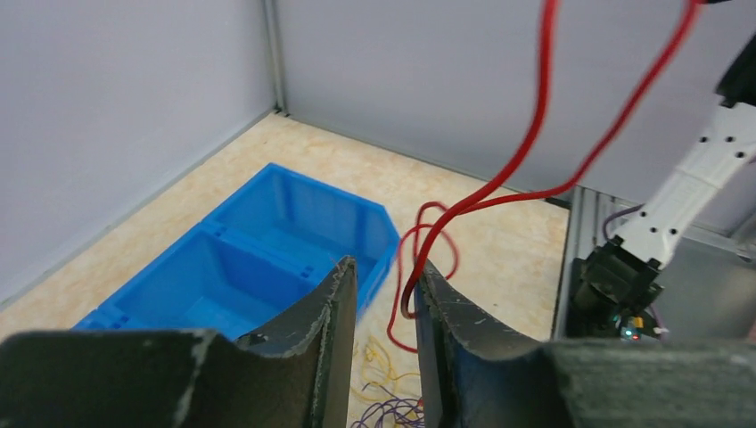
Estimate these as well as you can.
- the blue bin at [258, 253] side relative to gripper (left/right): left
- forward reach from the gripper tips to the blue bin at [258, 253] (cm): 19.3
